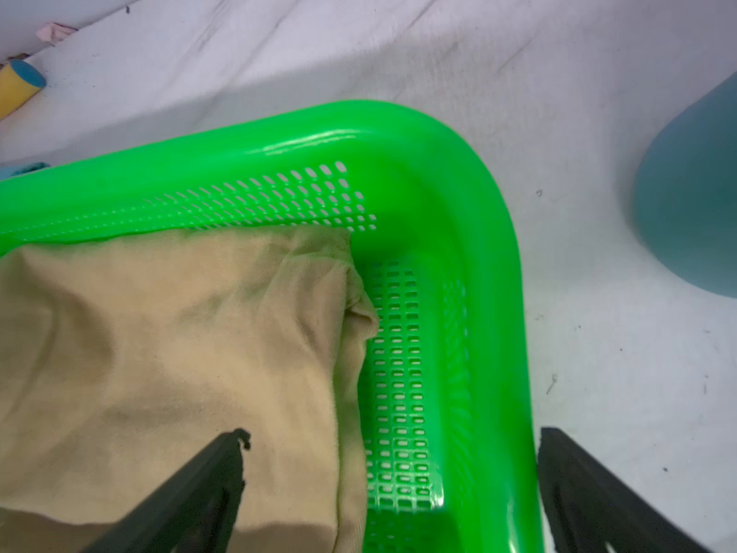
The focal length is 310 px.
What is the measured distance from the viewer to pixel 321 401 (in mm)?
147

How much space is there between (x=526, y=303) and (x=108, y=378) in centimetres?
26.8

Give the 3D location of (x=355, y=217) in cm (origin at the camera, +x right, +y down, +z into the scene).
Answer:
(-0.6, -2.8, 15.9)

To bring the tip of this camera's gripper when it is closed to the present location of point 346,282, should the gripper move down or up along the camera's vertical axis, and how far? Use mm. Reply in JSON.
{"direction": "up", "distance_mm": 47}

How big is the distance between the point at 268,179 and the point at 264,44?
18.2 centimetres

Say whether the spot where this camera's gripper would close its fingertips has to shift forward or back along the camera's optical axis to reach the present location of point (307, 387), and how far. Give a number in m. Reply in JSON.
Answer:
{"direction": "forward", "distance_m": 0.054}

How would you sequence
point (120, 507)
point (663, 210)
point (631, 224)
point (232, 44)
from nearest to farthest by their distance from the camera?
point (663, 210), point (631, 224), point (120, 507), point (232, 44)

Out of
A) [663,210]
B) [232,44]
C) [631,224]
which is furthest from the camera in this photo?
[232,44]

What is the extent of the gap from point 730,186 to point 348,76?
218mm

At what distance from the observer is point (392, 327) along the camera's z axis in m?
0.194

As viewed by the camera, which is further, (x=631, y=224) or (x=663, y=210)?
(x=631, y=224)

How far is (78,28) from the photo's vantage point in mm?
330

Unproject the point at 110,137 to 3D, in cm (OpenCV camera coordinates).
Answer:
(-23.5, -11.9, 29.8)

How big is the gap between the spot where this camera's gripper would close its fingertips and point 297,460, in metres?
0.081

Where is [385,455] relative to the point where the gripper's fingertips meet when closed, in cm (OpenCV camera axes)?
(0.5, 5.1, 9.3)

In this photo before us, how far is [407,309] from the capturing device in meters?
0.191

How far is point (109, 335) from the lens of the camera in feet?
0.689

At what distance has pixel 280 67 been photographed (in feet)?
0.804

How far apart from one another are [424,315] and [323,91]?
0.559 feet

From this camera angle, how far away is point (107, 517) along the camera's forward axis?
19.5 centimetres

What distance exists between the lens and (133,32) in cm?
29.9

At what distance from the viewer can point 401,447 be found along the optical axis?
0.186 m

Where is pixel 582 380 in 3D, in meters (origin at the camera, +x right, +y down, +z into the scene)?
(0.123, 0.056, 0.171)

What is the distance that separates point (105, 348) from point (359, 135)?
0.704 feet

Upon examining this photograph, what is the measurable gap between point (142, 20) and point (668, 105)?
42.1 cm

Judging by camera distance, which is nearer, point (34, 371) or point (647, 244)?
point (647, 244)

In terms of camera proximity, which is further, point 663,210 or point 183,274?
point 183,274
